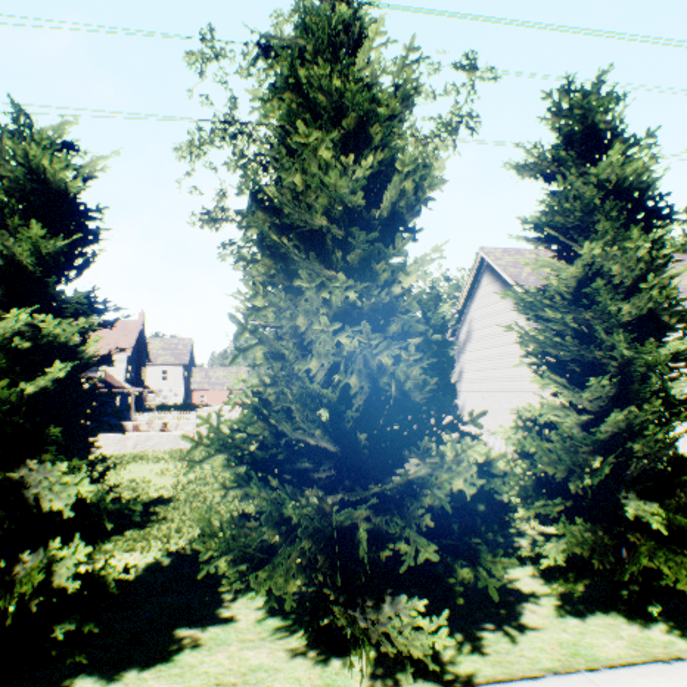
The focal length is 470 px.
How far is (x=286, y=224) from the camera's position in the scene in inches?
310

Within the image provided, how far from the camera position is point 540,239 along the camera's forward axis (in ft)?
34.5

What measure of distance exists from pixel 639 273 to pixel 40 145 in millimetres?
10566

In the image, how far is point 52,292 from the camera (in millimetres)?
7270

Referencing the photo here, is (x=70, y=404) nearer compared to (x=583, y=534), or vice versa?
(x=70, y=404)

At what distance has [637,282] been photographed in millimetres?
9095

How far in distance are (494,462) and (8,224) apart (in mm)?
8896

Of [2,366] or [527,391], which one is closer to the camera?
[2,366]

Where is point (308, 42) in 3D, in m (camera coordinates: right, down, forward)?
(-0.62, -5.40, 8.13)

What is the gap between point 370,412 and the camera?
847cm

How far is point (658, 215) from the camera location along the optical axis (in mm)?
9459

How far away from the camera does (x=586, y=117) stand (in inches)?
369

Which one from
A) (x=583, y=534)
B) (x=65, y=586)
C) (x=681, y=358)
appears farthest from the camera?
(x=681, y=358)

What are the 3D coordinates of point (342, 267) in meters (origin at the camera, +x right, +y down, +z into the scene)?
(-0.02, -1.28, 7.77)

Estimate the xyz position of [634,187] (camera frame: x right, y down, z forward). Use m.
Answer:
(5.80, -3.13, 9.40)

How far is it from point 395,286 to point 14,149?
6326 mm

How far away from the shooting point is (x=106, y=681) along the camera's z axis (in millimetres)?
7234

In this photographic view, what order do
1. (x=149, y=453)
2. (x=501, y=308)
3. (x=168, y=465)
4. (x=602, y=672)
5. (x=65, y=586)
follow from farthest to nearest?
(x=501, y=308)
(x=149, y=453)
(x=168, y=465)
(x=602, y=672)
(x=65, y=586)

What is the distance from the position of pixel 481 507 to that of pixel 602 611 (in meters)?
3.42

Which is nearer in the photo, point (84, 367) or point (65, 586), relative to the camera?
point (65, 586)

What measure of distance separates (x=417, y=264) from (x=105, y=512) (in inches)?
244

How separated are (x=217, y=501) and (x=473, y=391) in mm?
17627

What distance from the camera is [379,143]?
27.4 ft
